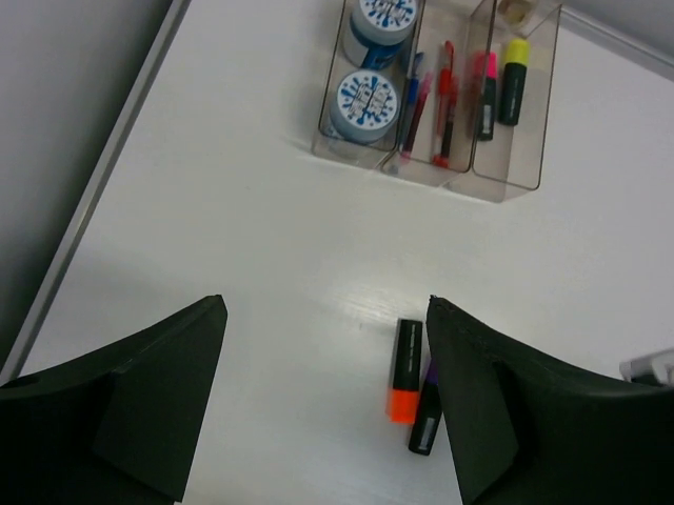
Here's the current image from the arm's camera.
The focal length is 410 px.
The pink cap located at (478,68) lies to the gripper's right.
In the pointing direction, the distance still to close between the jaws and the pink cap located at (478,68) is 36 centimeters.
